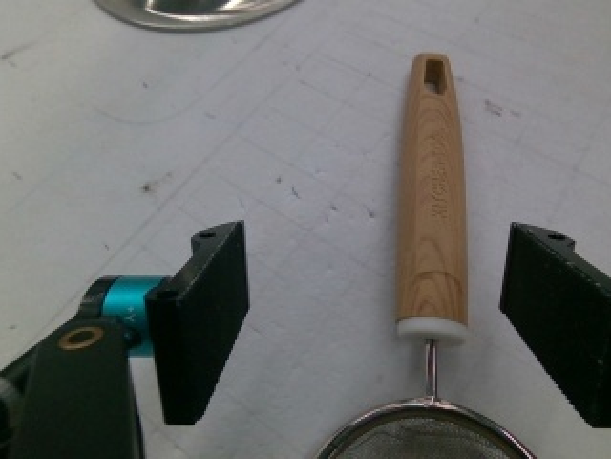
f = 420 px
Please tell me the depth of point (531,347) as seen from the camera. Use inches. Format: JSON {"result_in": 3.5}
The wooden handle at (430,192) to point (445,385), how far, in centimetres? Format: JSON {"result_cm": 6.1}
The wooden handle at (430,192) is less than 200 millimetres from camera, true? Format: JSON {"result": true}
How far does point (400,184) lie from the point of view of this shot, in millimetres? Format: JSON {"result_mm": 147}
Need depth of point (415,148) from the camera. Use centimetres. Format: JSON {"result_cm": 14.8}
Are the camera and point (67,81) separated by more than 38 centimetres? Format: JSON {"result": false}
